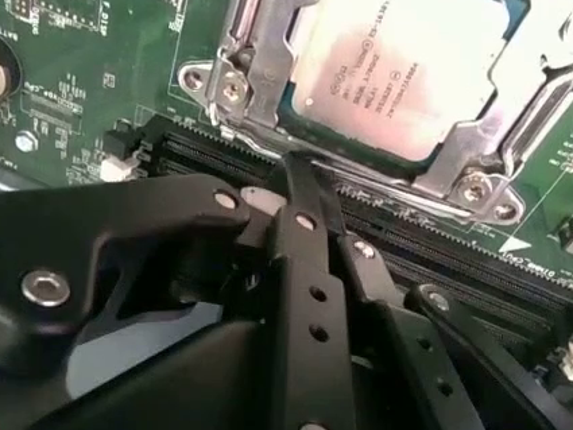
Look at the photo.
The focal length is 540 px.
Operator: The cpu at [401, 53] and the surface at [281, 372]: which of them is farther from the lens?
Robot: the cpu at [401, 53]
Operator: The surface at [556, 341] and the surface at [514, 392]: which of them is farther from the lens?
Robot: the surface at [556, 341]
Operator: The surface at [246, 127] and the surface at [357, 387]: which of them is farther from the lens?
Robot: the surface at [246, 127]
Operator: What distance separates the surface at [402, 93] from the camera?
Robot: approximately 13.0 centimetres
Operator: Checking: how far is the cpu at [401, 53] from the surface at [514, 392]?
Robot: approximately 7.6 centimetres
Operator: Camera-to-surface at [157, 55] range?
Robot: approximately 14.9 centimetres
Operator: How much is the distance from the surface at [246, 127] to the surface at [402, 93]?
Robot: approximately 4.5 centimetres
